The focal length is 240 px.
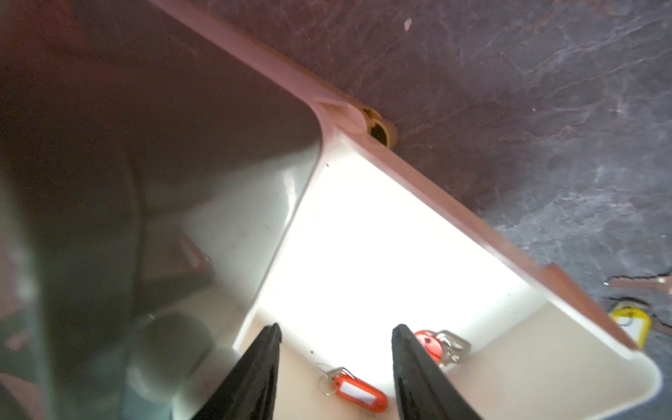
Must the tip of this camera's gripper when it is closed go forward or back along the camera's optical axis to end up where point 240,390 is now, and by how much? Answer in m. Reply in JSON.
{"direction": "back", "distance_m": 0.031}

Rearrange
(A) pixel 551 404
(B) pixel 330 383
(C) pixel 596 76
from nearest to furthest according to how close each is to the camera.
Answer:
(A) pixel 551 404
(C) pixel 596 76
(B) pixel 330 383

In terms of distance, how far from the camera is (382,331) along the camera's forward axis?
0.183 metres

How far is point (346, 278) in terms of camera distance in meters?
0.178

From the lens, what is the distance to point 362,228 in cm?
16.2

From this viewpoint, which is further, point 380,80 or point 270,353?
point 380,80

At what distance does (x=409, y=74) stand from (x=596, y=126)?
0.441ft

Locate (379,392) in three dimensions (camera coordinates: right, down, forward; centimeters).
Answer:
(4.1, 15.0, 20.3)

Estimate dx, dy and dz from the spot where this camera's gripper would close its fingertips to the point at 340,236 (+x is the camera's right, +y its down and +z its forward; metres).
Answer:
(0.006, -0.030, 0.074)

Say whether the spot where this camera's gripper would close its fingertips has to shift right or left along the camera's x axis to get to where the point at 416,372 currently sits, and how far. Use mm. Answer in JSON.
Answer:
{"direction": "right", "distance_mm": 24}

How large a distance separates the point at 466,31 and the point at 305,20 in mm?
133

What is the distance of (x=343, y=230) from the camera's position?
0.548 feet

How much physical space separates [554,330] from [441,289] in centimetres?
5.8

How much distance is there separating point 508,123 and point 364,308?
6.81 inches

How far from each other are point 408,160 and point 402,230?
0.083 m

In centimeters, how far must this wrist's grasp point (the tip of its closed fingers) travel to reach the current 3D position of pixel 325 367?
14.8

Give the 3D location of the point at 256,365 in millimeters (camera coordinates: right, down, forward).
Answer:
(-24, 47, 74)

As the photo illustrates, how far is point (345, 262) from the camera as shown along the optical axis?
0.174 m

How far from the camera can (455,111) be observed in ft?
0.626

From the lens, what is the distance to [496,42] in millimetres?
170

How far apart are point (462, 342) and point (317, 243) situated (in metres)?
0.121

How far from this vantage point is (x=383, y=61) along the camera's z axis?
0.199 m

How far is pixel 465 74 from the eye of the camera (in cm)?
18.2

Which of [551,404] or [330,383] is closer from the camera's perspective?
[551,404]

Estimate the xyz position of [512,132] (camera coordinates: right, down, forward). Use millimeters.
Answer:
(140, -53, 182)

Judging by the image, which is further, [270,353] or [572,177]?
[572,177]

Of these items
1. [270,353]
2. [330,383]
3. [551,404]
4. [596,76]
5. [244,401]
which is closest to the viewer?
[244,401]
